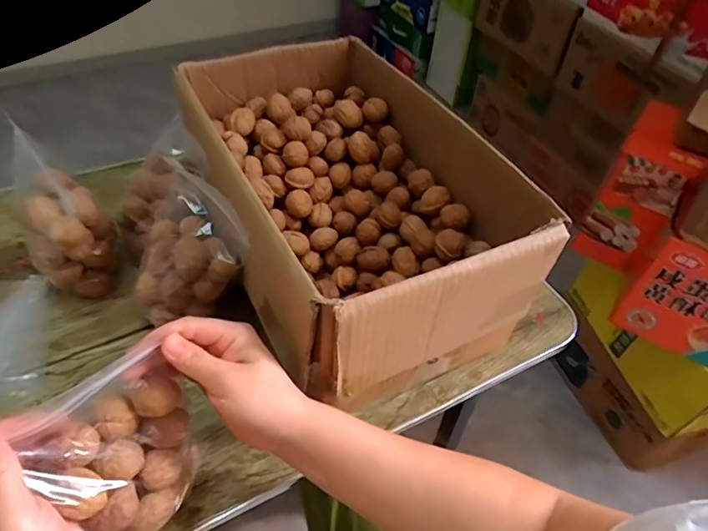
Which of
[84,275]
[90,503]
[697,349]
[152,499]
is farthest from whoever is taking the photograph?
[697,349]

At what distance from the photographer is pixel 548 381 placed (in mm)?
1326

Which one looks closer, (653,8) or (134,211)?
(134,211)

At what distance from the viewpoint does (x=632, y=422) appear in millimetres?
1145

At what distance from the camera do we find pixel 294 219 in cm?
61.1

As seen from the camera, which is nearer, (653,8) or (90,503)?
(90,503)

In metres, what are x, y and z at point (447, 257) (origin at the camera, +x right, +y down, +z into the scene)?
(0.100, -0.009, 0.539)

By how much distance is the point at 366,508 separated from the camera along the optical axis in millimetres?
375

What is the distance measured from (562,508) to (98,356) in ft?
1.499

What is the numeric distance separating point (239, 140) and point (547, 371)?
1.075 metres

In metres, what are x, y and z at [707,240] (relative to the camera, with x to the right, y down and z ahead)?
(0.534, -0.038, 0.758)

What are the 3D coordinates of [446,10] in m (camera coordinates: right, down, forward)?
(0.441, -1.220, 2.398)

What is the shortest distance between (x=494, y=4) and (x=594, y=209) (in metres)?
1.370

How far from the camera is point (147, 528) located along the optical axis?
14.89 inches

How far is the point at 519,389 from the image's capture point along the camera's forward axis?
129.1cm

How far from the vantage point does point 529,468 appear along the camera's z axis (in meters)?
1.195

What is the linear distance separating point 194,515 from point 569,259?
111.6 centimetres

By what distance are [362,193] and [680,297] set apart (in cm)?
61.3

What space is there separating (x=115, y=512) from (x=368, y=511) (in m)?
0.180

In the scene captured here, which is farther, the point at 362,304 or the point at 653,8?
the point at 653,8

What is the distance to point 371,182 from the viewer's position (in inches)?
25.20

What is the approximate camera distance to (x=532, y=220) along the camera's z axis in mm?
479

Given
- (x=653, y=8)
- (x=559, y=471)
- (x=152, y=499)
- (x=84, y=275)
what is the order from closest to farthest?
1. (x=152, y=499)
2. (x=84, y=275)
3. (x=559, y=471)
4. (x=653, y=8)
